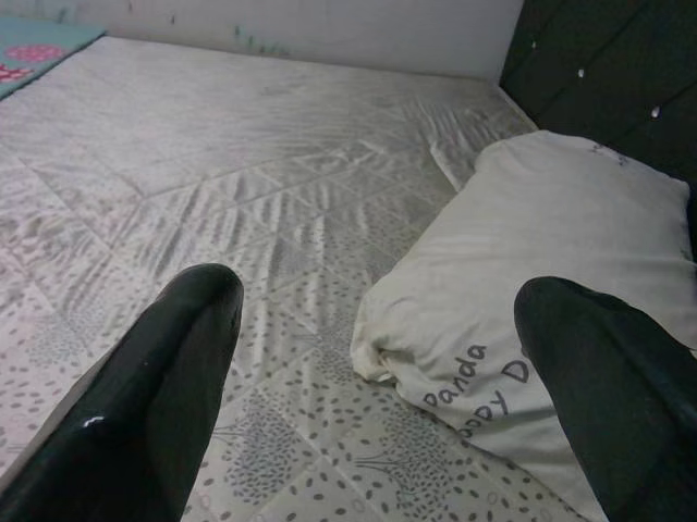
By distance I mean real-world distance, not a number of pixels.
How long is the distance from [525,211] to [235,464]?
0.408m

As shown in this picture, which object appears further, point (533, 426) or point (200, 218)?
point (200, 218)

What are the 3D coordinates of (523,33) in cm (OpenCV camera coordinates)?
(47.9, -63.6, 122.8)

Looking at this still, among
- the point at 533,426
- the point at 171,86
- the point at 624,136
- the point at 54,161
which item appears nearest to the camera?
the point at 533,426

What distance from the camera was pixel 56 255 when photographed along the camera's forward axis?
1.853 ft

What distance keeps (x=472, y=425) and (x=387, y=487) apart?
9.7cm

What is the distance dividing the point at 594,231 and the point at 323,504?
393 mm

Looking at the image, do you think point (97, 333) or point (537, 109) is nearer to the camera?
point (97, 333)

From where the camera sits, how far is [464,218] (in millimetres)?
540

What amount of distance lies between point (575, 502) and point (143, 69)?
1235 millimetres

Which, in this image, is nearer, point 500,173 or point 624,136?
point 500,173

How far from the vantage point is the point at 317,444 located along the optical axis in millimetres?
418

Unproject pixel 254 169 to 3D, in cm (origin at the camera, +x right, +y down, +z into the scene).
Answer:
(-17.5, -16.6, 80.1)

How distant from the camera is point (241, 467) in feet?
1.287

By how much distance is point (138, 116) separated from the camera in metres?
0.901

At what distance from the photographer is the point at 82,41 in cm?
116.6

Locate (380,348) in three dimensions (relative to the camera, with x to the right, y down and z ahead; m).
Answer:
(0.030, 0.092, 0.465)

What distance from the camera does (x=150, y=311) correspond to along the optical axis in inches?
3.05

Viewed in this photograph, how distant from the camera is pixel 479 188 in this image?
0.603 meters

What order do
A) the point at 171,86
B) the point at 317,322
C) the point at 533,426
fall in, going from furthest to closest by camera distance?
the point at 171,86, the point at 317,322, the point at 533,426

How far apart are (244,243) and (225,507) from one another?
35.7cm

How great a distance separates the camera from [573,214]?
507 mm

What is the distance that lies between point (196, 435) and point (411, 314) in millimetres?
377
